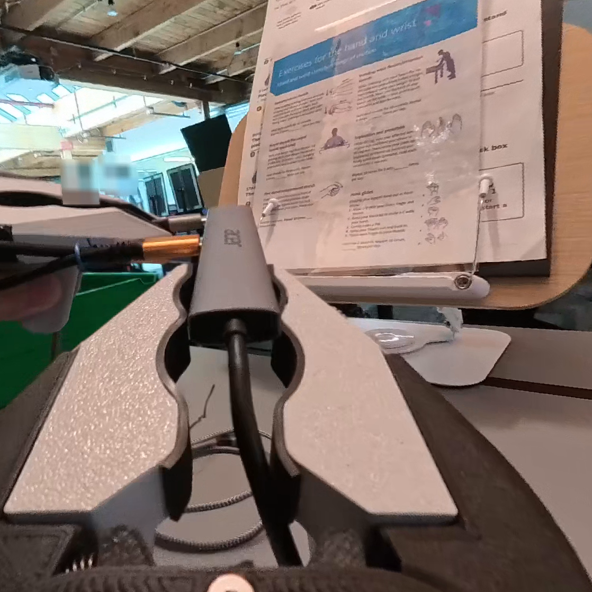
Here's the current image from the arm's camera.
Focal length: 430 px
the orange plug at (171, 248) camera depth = 16.2 centimeters
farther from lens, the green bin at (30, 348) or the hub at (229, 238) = the green bin
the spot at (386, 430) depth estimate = 7.9 centimeters
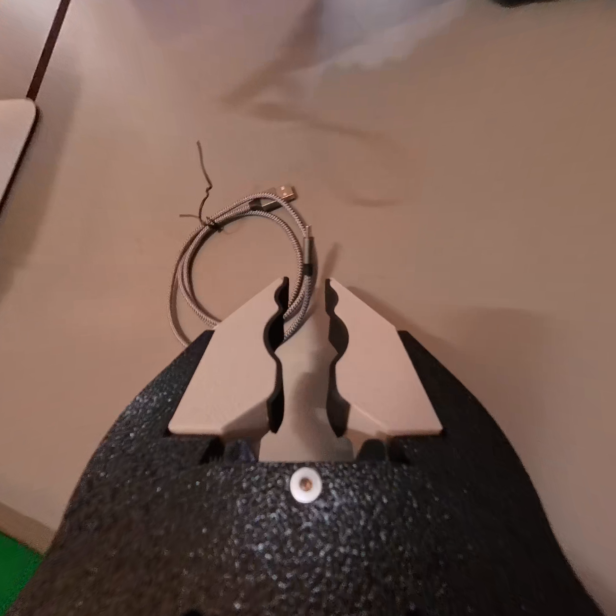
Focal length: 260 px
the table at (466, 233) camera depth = 16.4 centimeters
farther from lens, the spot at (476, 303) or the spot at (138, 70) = the spot at (138, 70)
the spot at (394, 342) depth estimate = 9.1 centimeters
